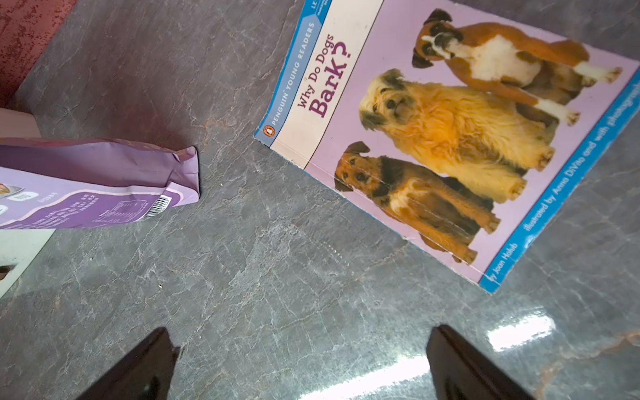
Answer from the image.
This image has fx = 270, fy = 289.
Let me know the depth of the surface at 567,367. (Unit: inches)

7.7 in

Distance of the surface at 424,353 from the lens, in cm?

22.3 cm

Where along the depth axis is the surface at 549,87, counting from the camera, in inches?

7.1 in

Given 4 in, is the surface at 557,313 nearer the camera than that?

no

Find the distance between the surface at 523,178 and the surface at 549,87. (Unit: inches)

2.1 in

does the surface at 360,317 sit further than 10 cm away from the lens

yes

